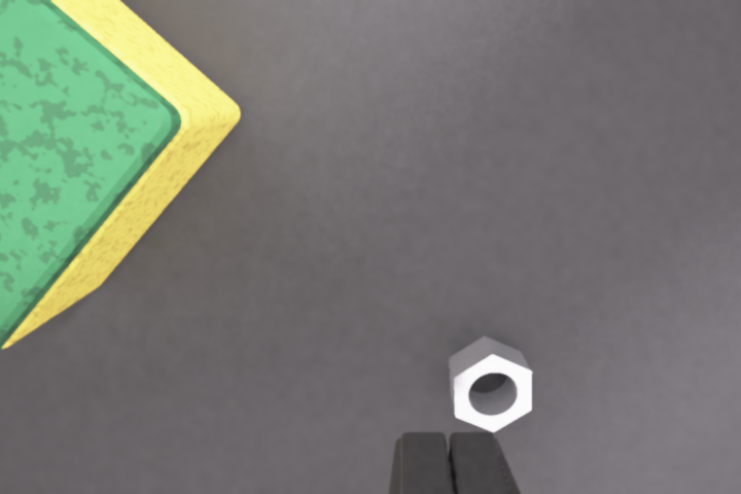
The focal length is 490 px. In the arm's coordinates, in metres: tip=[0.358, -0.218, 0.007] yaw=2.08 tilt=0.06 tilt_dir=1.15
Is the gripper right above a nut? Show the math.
Nut: pixel (496, 400)
Where the gripper would land: (431, 387)
Offset right in the picture ≈ 0.017 m
Offset up in the picture ≈ -0.002 m
Picture right, in the arm's axes = (cos(yaw), sin(yaw)) = (cos(2.08), sin(2.08)) = (-0.487, 0.873)
Picture up, in the arm's axes = (-sin(yaw), cos(yaw)) = (-0.873, -0.487)
Move = offset right × picture right + offset up × picture up = 0.017 × (-0.487, 0.873) + (-0.002) × (-0.873, -0.487) = (-0.007, 0.016) m
Target = tip + move = (0.358, -0.218) + (-0.007, 0.016) = (0.351, -0.202) m
Distance to move = √((-0.007)² + 0.016²) = 0.017 m
Lined up (within 0.02 m)? 0.017 < 0.02, so yes
